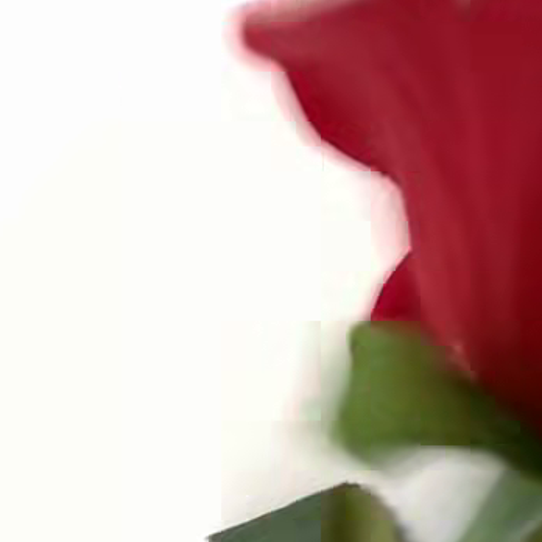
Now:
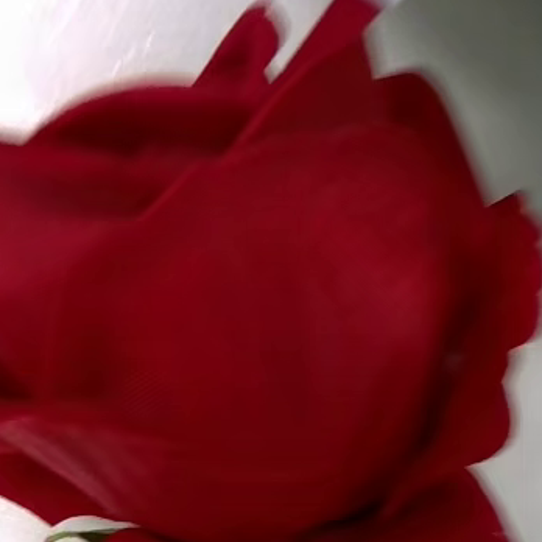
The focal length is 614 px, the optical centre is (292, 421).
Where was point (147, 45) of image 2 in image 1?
out of view
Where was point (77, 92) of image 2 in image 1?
out of view
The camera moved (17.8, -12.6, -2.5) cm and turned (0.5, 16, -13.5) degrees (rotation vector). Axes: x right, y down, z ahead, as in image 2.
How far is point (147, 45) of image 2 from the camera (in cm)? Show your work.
Same point in image 1: out of view, so can't triangulate
Estimated depth ≈ 10.5 cm
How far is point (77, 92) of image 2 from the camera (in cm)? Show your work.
Same point in image 1: out of view, so can't triangulate
Estimated depth ≈ 10.6 cm
